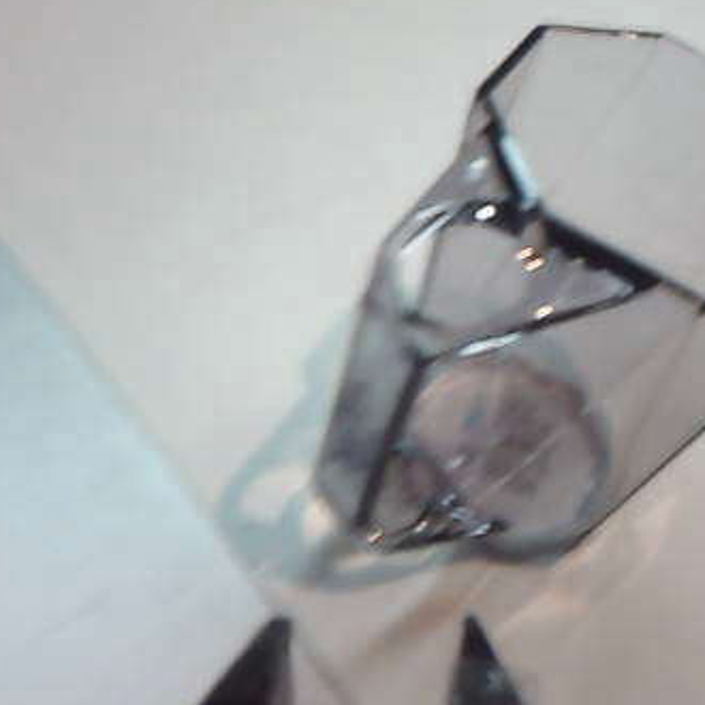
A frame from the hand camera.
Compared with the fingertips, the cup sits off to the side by 34 millimetres right.
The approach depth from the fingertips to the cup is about 73 millimetres.
